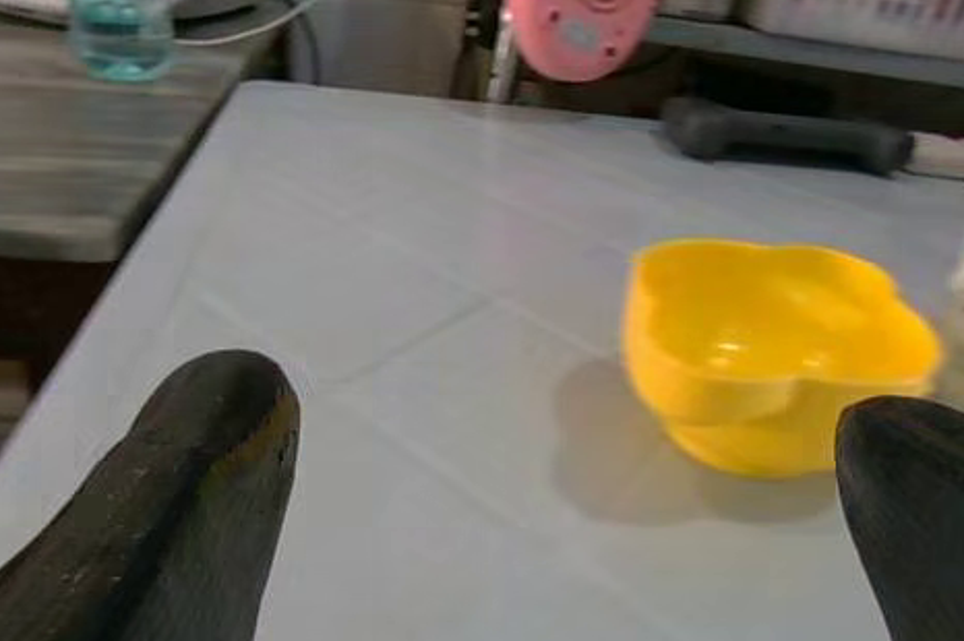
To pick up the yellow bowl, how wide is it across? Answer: 0.101 m
